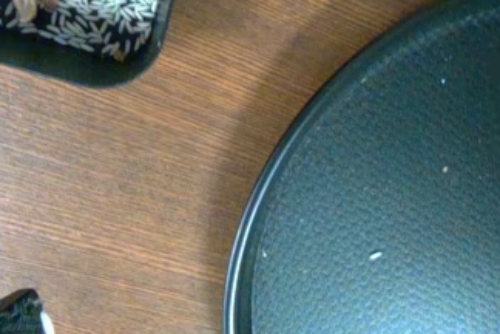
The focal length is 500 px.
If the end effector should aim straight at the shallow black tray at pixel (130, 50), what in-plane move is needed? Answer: For the TCP to aim directly at the shallow black tray at pixel (130, 50), the required in-plane correction is 3.0 inches left and 0.2 inches up.
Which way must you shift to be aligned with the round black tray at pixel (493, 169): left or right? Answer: Compared with the jaws, the round black tray at pixel (493, 169) is off to the right.
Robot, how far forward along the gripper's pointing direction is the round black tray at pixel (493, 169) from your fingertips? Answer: The fingertips would draw level with the round black tray at pixel (493, 169) after a forward move of 6.9 inches.
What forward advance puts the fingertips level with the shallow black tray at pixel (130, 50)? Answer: Only counting the approach direction, the shallow black tray at pixel (130, 50) is forward of the fingertip plane by 6.3 inches.
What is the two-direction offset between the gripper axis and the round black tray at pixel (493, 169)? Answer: The in-plane displacement from the gripper axis to the round black tray at pixel (493, 169) amounts to 4.4 inches right and 2.7 inches down.
